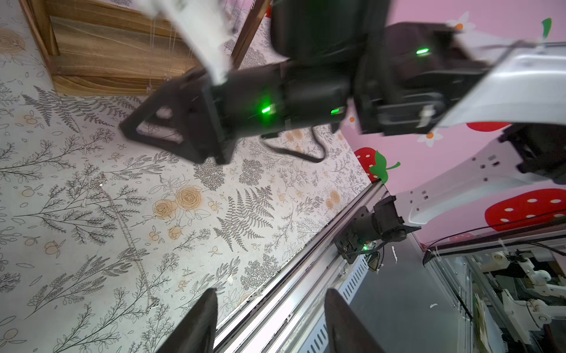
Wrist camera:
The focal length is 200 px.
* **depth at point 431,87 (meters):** 0.138
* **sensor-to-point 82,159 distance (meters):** 0.270
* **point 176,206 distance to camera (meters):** 0.312
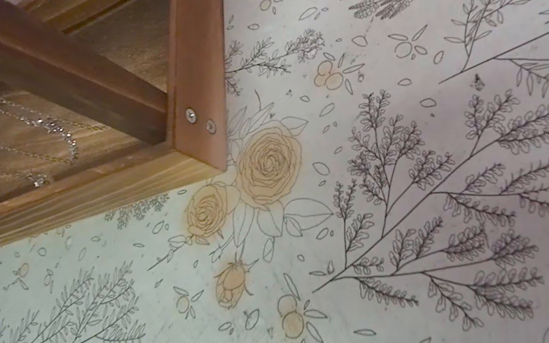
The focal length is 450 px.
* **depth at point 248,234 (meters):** 0.226
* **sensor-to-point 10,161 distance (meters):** 0.358
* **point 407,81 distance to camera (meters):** 0.199
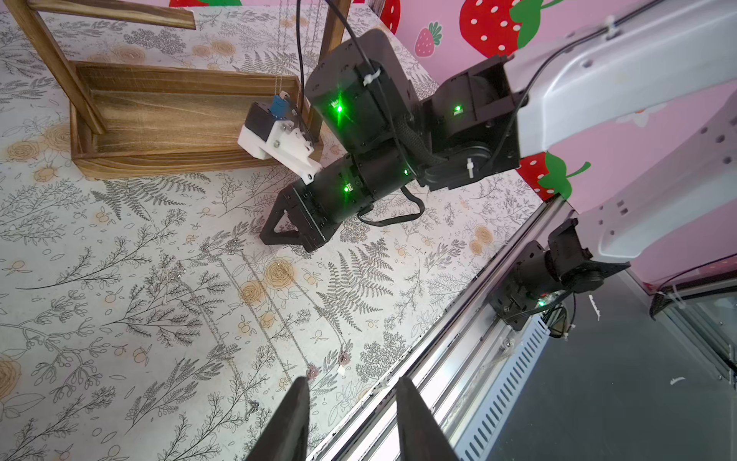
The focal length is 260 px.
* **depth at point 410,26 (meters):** 0.726
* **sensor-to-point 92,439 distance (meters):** 0.233
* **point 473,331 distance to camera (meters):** 0.399
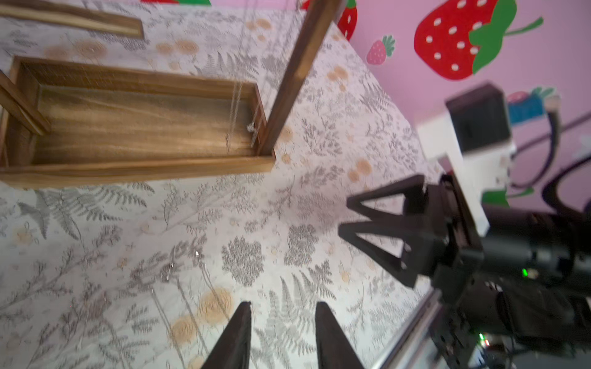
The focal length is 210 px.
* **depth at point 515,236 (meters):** 0.152
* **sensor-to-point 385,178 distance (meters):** 0.435
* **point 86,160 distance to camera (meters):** 0.266
